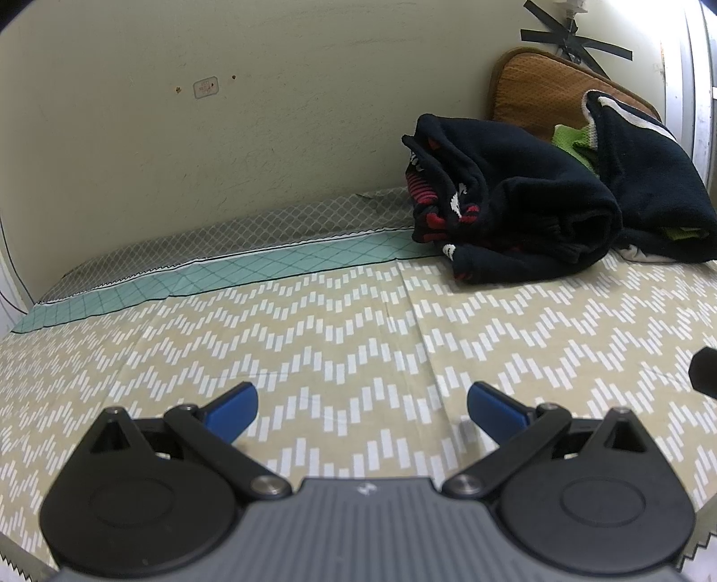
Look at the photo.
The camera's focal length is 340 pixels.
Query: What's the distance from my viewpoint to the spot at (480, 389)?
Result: Roughly 13.1 centimetres.
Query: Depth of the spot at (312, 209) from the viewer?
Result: Roughly 41.8 centimetres.
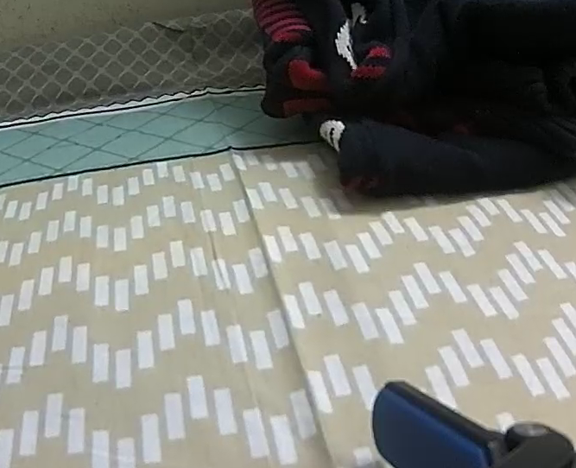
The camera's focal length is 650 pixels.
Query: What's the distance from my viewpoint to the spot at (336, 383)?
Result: Roughly 18.9 centimetres.
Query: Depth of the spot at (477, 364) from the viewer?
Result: Roughly 19.5 centimetres.
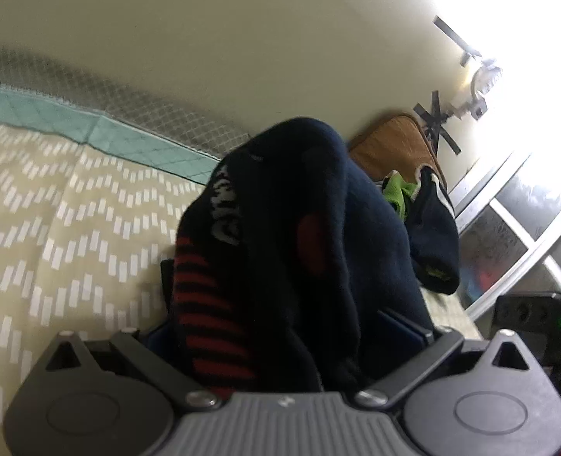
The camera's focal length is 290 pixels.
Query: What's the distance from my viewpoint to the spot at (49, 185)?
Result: Roughly 16.2 centimetres.
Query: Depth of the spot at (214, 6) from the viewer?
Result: Roughly 29.8 centimetres.
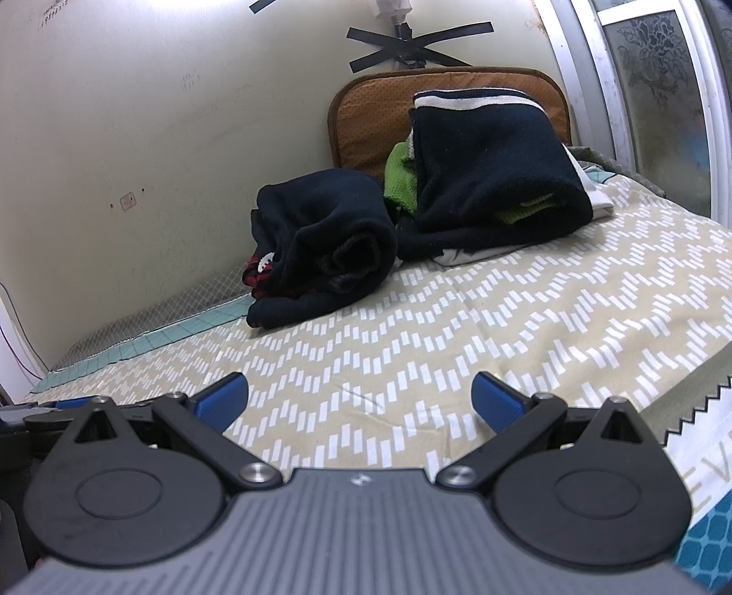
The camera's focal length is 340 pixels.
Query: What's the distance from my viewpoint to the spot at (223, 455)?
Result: Roughly 6.6 centimetres.
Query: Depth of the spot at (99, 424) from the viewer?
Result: Roughly 7.0 centimetres.
